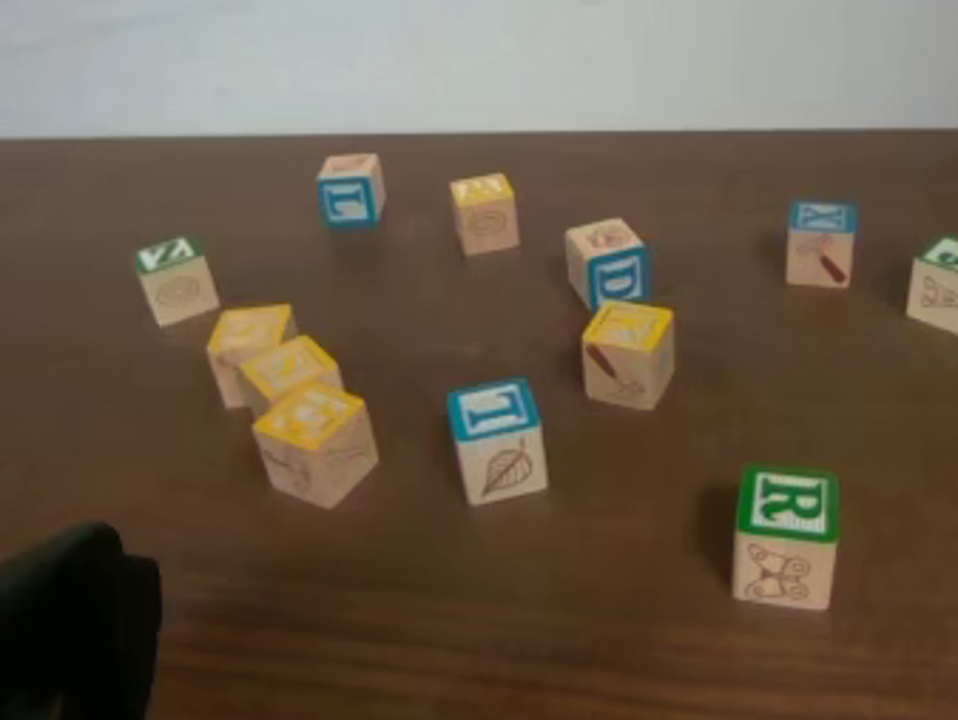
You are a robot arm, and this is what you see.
From the image, the width of the block @ [783, 556] is estimated at 3 cm.
Lengthwise, the block @ [783, 556] comes in at around 4 cm.
From the viewpoint of this photo, the small cube @ [953, 288] is 40 cm away.
